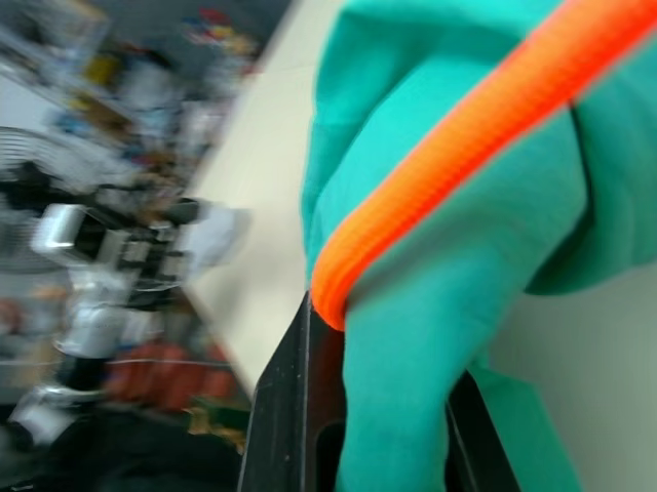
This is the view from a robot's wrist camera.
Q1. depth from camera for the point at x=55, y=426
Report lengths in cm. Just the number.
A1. 40.1

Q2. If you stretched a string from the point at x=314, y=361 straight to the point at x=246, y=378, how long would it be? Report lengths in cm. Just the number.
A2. 34.5

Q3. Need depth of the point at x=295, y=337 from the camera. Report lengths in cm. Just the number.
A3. 6.7

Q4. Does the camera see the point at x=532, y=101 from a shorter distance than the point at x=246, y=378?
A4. Yes

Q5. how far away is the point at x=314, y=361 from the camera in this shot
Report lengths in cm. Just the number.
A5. 6.2

